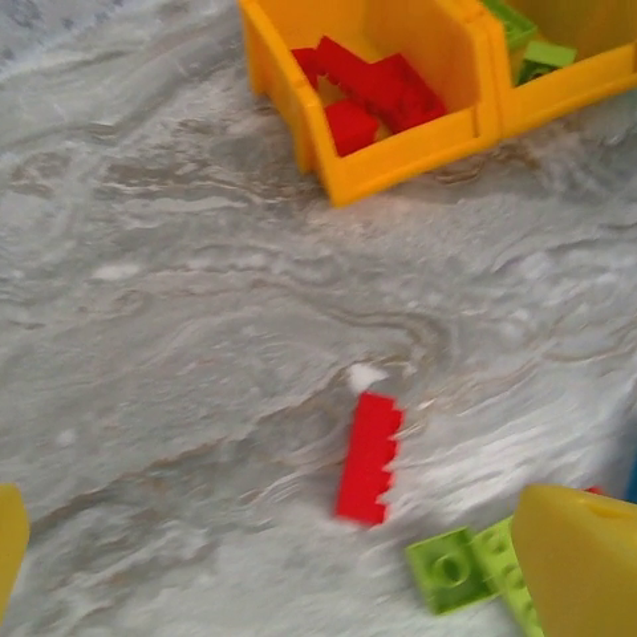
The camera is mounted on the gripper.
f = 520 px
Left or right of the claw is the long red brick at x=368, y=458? right
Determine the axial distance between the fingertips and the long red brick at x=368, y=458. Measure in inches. ~5.2 in
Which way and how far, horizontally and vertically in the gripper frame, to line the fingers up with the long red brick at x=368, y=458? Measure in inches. right: 1.9 in, then down: 3.9 in
